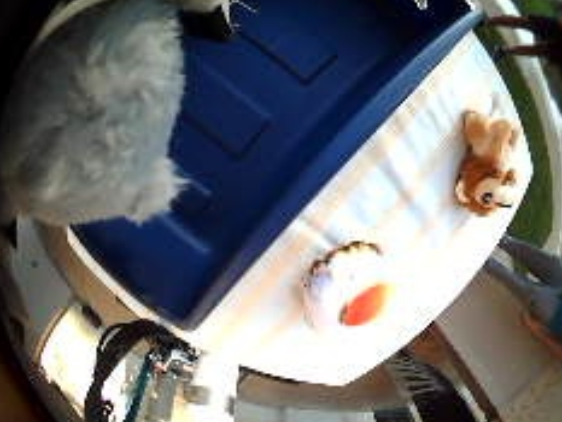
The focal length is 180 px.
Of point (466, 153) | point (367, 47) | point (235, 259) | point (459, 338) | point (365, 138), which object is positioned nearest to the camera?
point (365, 138)

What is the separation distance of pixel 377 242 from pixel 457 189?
0.135 meters

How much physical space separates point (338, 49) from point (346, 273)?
223 mm

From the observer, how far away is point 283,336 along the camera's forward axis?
0.856 feet

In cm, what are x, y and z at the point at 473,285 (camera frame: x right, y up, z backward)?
(165.5, -69.9, -95.0)

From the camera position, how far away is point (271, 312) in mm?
243

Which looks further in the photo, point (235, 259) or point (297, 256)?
point (297, 256)

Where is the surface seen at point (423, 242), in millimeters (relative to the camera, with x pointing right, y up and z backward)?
(194, -46, -201)

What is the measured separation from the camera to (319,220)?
0.647ft

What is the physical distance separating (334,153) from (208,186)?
0.145 meters

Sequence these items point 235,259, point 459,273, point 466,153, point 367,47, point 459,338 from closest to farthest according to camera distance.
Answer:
1. point 235,259
2. point 367,47
3. point 466,153
4. point 459,273
5. point 459,338

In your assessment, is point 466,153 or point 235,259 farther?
point 466,153

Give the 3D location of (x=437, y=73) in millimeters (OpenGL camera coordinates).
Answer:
(183, 172, -131)

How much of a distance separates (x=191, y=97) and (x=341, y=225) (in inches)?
8.32

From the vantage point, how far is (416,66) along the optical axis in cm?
6.4

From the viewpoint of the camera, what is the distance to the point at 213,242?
0.668 ft

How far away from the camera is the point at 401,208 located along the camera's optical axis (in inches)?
7.39

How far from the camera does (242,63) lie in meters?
0.147

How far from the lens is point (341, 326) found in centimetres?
16.4

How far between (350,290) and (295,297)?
4.06 inches

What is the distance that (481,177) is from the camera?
0.430ft

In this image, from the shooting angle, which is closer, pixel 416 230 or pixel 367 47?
pixel 367 47

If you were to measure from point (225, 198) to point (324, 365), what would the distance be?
370 millimetres
